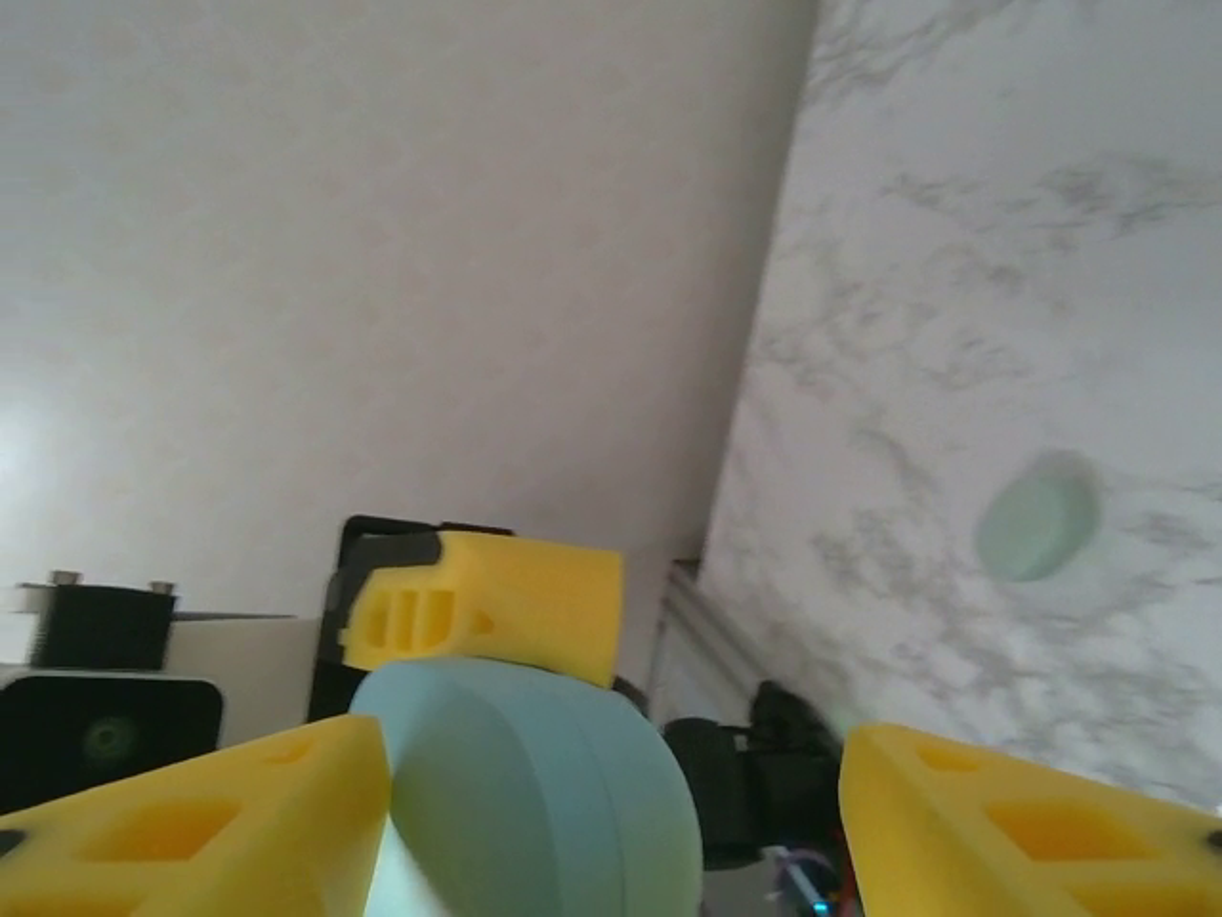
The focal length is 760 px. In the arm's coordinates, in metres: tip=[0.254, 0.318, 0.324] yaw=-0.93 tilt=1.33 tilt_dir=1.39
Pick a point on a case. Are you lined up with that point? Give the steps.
Case: at (537, 784)
Going straight down, the gripper lands at: (614, 750)
Gap right in the picture ≈ 0.012 m (measured parallel to the ground, though from here the point appears left of the landing spot)
Gap up in the picture ≈ -0.003 m
Picture right, in the arm's axes = (cos(yaw), sin(yaw)) = (cos(-0.93), sin(-0.93)) = (0.598, -0.802)
Picture up, in the arm's axes = (-sin(yaw), cos(yaw)) = (0.802, 0.598)
Move = gap right × picture right + gap up × picture up = 0.012 × (0.598, -0.802) + (-0.003) × (0.802, 0.598) = (0.005, -0.011) m
Goal = tip + move = (0.254, 0.318) + (0.005, -0.011) = (0.259, 0.307) m
Distance to move = √(0.005² + (-0.011)²) = 0.012 m
Lined up (within 0.02 m)? 0.012 < 0.02, so yes
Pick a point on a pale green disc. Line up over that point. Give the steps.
Pale green disc: at (1035, 518)
Going straight down, the gripper lands at: (614, 750)
Gap right in the picture ≈ -0.189 m (measured parallel to the ground, though from here the point appears right of the landing spot)
Gap up in the picture ≈ 0.106 m
Picture right, in the arm's axes = (cos(yaw), sin(yaw)) = (cos(-0.93), sin(-0.93)) = (0.598, -0.802)
Picture up, in the arm's axes = (-sin(yaw), cos(yaw)) = (0.802, 0.598)
Move = gap right × picture right + gap up × picture up = -0.189 × (0.598, -0.802) + 0.106 × (0.802, 0.598) = (-0.028, 0.215) m
Goal = tip + move = (0.254, 0.318) + (-0.028, 0.215) = (0.226, 0.533) m
Distance to move = √((-0.028)² + 0.215²) = 0.217 m
Lined up before moving (within 0.02 m)? 0.217 ≥ 0.02, so no
